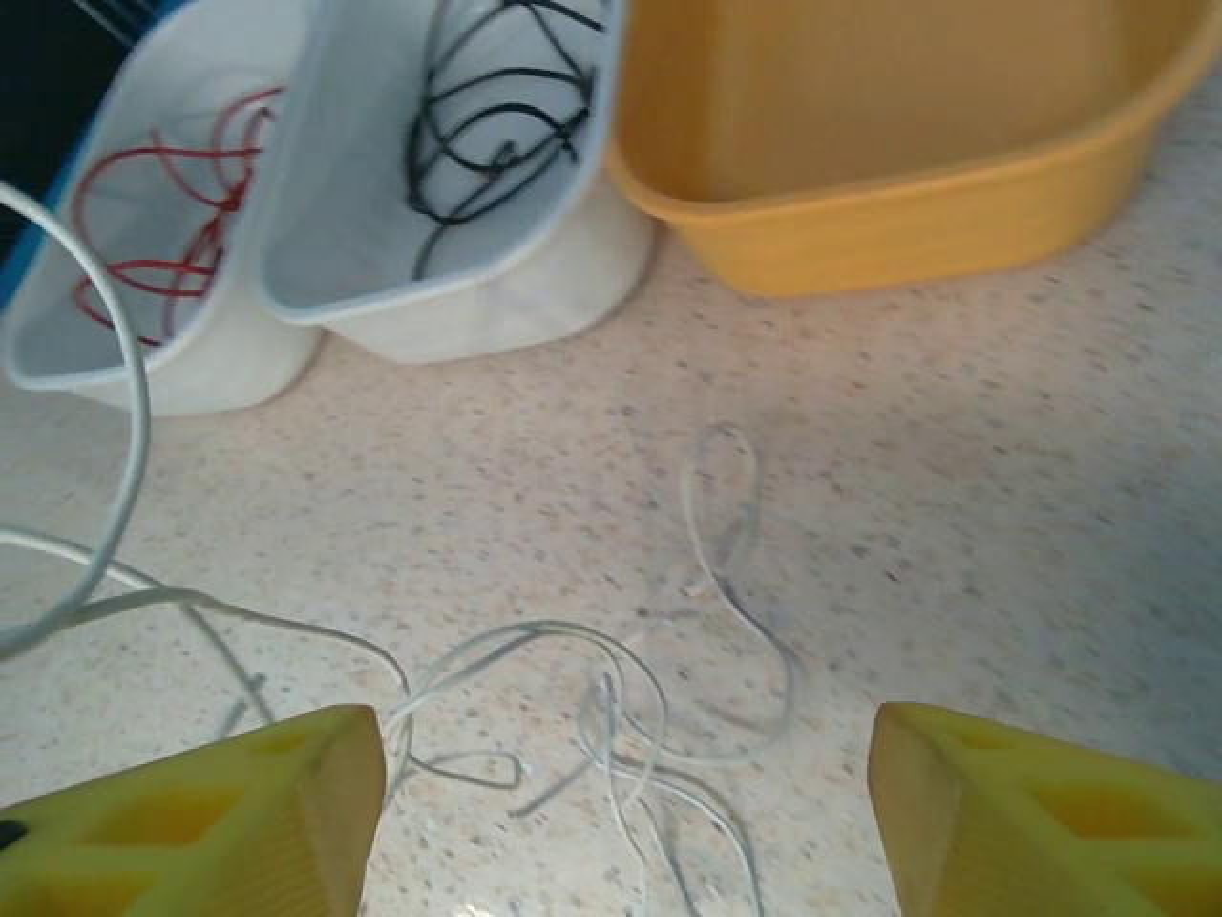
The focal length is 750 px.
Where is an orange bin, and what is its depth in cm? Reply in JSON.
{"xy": [829, 144], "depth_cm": 27.4}
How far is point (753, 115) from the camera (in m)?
0.293
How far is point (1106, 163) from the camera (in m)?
0.179
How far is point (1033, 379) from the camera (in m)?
0.218
